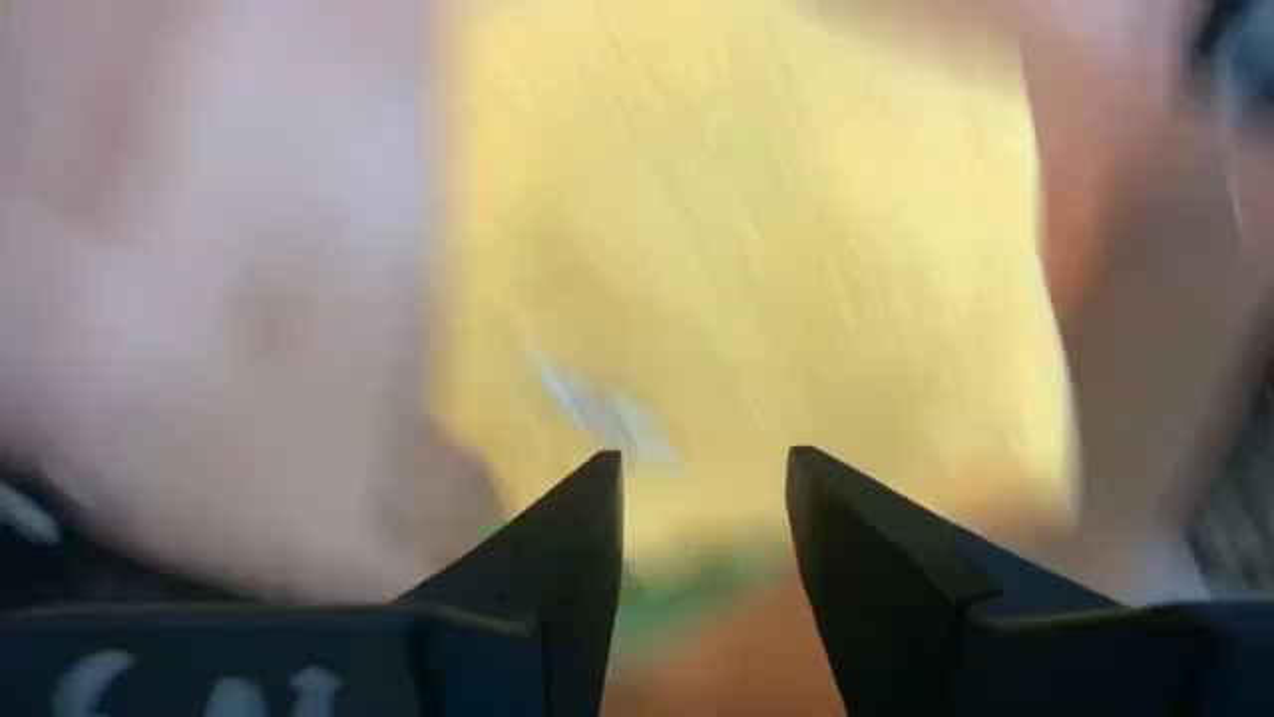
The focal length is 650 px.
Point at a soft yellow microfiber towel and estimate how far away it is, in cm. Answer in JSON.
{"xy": [745, 275], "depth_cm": 21.6}
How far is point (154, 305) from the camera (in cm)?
21.2
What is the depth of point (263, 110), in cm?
20.8
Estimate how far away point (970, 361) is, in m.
0.209
